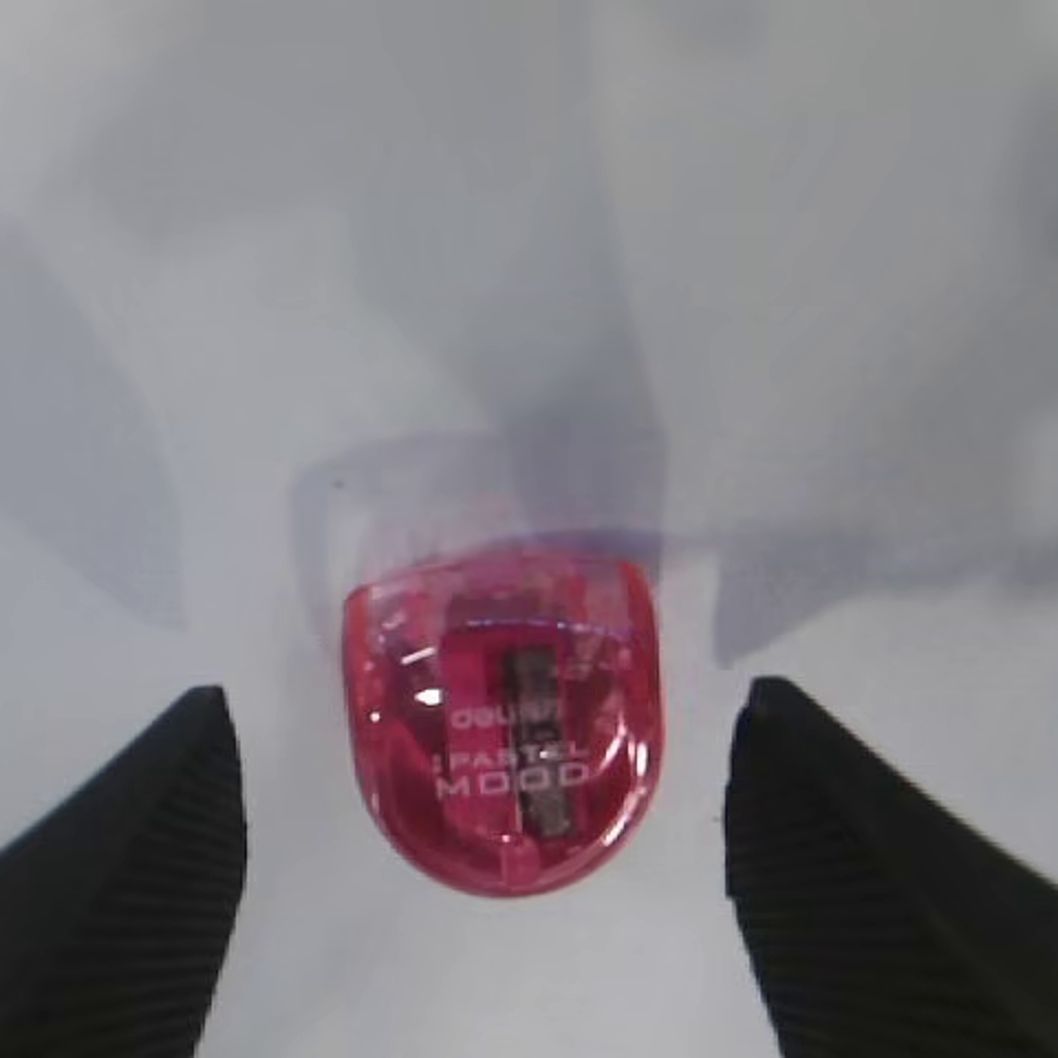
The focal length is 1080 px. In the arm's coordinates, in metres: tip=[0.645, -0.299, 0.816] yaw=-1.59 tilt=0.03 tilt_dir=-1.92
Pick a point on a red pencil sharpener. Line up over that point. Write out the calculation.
Red pencil sharpener: at (503, 704)
Where the gripper would land: (481, 713)
Error right in the picture ≈ 0.003 m
Error up in the picture ≈ 0.001 m
Picture right, in the arm's axes = (cos(yaw), sin(yaw)) = (cos(-1.59), sin(-1.59)) = (-0.019, -1.000)
Picture up, in the arm's axes = (-sin(yaw), cos(yaw)) = (1.000, -0.019)
Move = error right × picture right + error up × picture up = 0.003 × (-0.019, -1.000) + 0.001 × (1.000, -0.019) = (0.001, -0.003) m
New position = tip + move = (0.645, -0.299) + (0.001, -0.003) = (0.646, -0.302) m
Distance to move = √(0.001² + (-0.003)²) = 0.003 m
Lined up already (within 0.02 m)? 0.003 < 0.02, so yes
